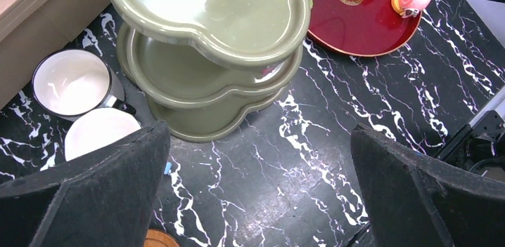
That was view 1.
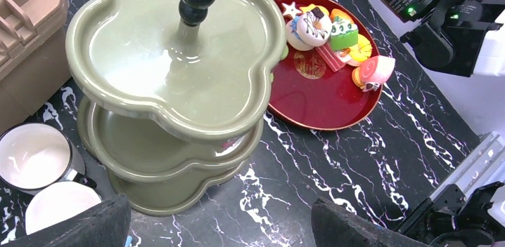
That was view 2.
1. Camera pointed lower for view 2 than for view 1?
No
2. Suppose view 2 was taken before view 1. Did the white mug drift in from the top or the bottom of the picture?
The bottom
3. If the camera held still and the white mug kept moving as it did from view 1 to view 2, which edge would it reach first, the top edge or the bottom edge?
The bottom edge
